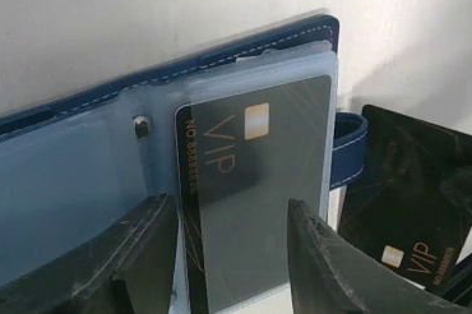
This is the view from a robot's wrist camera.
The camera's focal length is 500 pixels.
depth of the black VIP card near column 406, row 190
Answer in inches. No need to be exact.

8in

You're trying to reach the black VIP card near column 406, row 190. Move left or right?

Right

